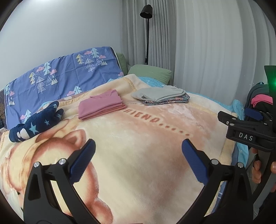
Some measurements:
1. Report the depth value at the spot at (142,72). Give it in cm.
The distance from the camera to the spot at (142,72) is 108.8 cm.
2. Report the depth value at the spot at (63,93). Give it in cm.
The distance from the camera to the spot at (63,93) is 85.3 cm.
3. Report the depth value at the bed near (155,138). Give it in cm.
The distance from the camera to the bed near (155,138) is 28.3 cm.
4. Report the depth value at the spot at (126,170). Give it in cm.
The distance from the camera to the spot at (126,170) is 20.7 cm.
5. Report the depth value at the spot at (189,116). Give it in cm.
The distance from the camera to the spot at (189,116) is 35.1 cm.
